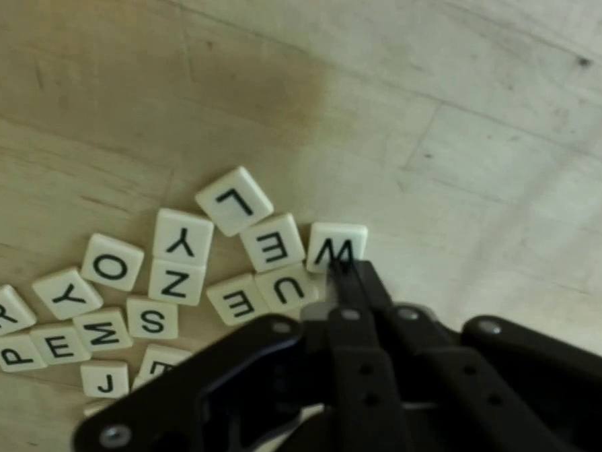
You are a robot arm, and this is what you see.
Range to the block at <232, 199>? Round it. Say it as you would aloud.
six inches
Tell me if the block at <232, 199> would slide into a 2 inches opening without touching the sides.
yes
